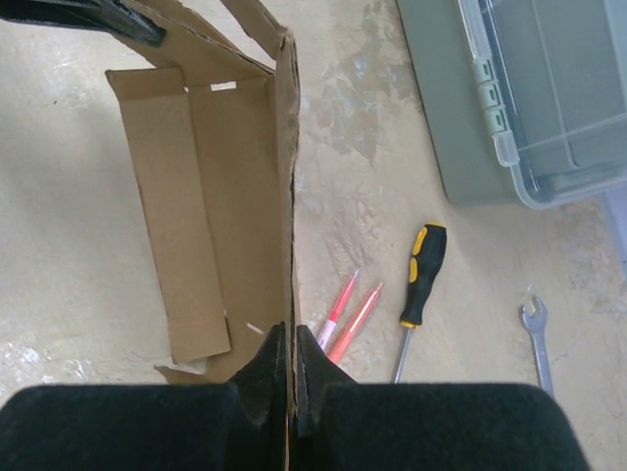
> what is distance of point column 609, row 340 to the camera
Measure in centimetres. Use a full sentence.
The estimated depth of point column 609, row 340 from the camera is 51.3 centimetres.
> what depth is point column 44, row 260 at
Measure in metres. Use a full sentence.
The camera is separated from point column 44, row 260 by 0.313 metres.
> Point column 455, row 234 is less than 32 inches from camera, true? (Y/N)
Y
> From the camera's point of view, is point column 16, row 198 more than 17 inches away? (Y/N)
N
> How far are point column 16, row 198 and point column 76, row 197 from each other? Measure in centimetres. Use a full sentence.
In the real scene, point column 16, row 198 and point column 76, row 197 are separated by 4.2 centimetres, point to point.
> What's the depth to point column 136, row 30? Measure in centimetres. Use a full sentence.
The depth of point column 136, row 30 is 21.4 centimetres.
